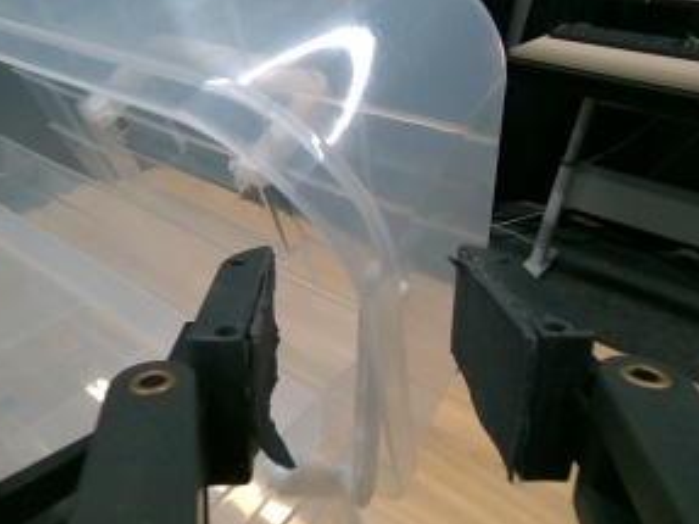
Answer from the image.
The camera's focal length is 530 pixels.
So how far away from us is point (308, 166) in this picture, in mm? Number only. 81
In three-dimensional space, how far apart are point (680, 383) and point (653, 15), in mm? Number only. 1649
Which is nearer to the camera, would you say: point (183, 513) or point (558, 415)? point (183, 513)
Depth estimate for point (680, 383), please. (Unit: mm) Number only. 67
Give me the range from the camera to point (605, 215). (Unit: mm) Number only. 1625
